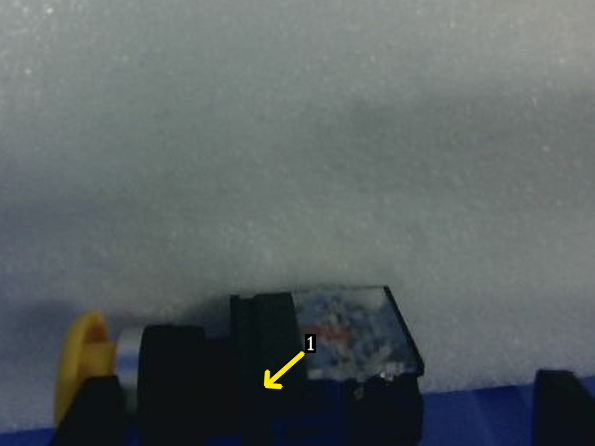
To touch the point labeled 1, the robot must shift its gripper 1 centimetre to the left, 1 centimetre up and 2 centimetres back.
